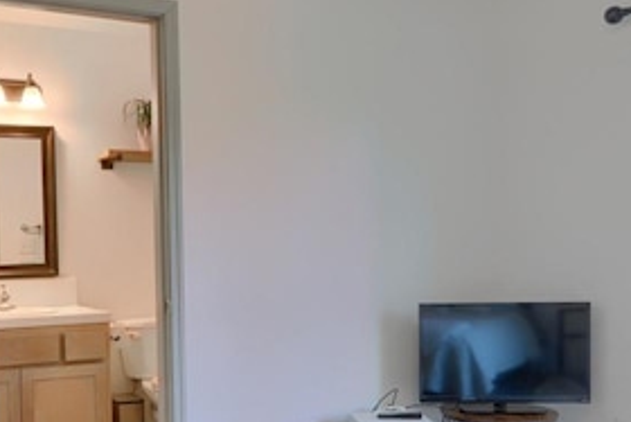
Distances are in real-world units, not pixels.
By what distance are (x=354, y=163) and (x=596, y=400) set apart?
1.50 meters

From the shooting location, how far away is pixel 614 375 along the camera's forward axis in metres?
3.54

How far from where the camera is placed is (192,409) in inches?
116

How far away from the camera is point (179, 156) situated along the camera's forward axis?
2.97 meters

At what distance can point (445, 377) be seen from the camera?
3.44 m

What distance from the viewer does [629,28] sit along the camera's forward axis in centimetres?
352

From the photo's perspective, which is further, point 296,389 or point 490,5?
point 490,5

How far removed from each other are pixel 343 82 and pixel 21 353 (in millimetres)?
1983

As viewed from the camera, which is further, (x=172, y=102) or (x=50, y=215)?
(x=50, y=215)

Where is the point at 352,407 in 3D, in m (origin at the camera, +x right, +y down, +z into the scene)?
(0.16, 0.88, 3.44)

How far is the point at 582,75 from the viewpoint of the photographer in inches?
145

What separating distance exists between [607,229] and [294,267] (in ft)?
4.54

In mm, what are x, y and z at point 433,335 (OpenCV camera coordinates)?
(506, 549, 3463)

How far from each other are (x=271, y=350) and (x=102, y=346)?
3.60 feet

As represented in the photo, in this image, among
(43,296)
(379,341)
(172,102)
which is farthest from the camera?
(43,296)

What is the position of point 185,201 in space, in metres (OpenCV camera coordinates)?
(-0.51, -0.03, 2.98)

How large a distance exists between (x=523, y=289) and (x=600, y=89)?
98 cm

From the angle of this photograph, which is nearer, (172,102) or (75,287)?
(172,102)

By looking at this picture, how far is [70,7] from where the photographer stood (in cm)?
281

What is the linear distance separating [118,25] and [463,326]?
2660 millimetres

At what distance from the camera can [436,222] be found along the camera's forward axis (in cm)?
380

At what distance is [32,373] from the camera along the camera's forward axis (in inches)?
141

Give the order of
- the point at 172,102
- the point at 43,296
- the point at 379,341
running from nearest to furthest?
the point at 172,102 → the point at 379,341 → the point at 43,296
